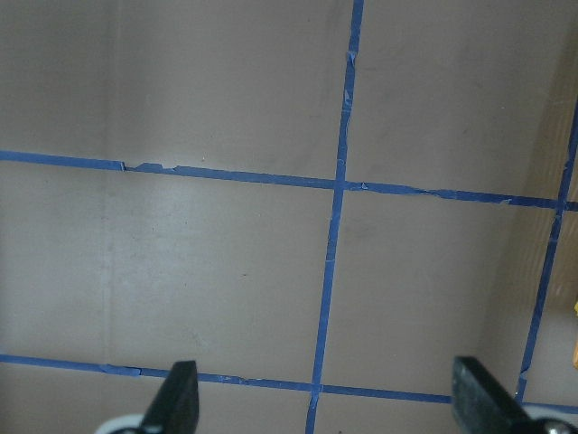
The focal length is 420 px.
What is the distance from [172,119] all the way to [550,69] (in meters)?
0.39

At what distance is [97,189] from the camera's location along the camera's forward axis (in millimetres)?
450

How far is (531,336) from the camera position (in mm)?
471

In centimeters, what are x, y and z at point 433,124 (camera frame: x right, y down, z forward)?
(14.4, -9.3, 43.0)

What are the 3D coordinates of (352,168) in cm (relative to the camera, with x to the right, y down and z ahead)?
(6.1, -4.8, 44.0)

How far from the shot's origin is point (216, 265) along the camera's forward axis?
0.46 meters

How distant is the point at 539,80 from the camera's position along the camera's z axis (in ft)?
1.38

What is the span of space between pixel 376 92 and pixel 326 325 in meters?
0.26

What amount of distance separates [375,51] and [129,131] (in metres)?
0.27

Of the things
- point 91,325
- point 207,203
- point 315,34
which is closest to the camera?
point 315,34

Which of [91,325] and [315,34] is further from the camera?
[91,325]

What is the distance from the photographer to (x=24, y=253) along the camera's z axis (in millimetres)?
466

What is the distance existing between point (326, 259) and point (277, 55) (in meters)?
0.22

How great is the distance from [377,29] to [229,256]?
28.1 centimetres

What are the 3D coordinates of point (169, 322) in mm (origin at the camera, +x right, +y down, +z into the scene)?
(-143, 124, 477)

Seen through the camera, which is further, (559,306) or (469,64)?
(559,306)

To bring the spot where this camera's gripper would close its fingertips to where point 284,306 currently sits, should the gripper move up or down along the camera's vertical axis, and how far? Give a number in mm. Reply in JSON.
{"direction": "down", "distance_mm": 44}

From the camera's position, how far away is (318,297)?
46.7 centimetres

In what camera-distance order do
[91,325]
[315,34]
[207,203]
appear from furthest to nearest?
1. [91,325]
2. [207,203]
3. [315,34]

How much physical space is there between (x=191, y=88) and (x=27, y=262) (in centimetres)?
27.0

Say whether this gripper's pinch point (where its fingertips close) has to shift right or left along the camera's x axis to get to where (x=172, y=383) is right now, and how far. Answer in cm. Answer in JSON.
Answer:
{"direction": "left", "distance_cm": 4.8}

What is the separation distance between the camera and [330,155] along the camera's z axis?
43.8cm

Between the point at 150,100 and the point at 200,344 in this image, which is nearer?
the point at 150,100

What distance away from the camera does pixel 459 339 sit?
0.47 m

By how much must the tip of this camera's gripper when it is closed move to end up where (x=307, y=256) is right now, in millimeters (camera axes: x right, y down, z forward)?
(4, -14, 299)

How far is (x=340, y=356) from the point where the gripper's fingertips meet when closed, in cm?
33.9

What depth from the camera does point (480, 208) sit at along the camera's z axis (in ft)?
1.46
